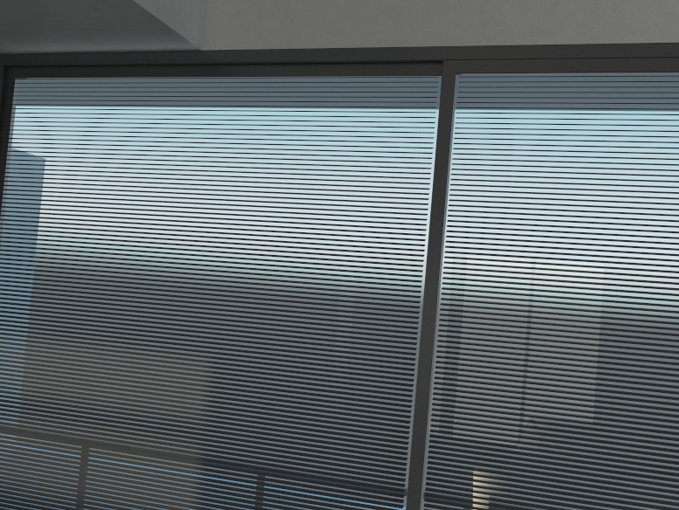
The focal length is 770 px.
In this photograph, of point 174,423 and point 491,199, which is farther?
point 174,423

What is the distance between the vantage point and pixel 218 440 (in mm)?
2932

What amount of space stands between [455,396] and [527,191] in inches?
29.6

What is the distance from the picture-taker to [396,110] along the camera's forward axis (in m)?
2.86

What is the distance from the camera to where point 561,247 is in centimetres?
262

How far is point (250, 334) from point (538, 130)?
1.29 m

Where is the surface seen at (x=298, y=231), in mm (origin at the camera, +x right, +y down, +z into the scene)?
(-153, -87, 2933)

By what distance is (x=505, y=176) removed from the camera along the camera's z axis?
2684 millimetres

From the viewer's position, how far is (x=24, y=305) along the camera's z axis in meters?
3.24

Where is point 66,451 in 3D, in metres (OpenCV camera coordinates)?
(-1.10, 0.79, 3.11)

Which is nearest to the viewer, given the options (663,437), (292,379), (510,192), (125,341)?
(663,437)

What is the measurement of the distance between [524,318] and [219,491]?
1.31m

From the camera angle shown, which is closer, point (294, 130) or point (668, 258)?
point (668, 258)

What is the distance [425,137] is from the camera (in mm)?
2793

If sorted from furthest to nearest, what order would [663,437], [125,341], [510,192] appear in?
[125,341], [510,192], [663,437]

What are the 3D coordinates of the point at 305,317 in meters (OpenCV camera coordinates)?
(-0.12, 0.23, 2.87)

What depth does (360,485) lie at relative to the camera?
277 cm

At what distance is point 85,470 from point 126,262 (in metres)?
0.84

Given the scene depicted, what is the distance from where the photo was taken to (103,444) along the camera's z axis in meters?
3.07

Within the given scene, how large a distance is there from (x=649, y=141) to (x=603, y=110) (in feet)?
0.60

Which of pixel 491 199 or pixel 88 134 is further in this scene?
pixel 88 134

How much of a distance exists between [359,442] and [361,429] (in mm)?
52

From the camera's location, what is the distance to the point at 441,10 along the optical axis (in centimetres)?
282
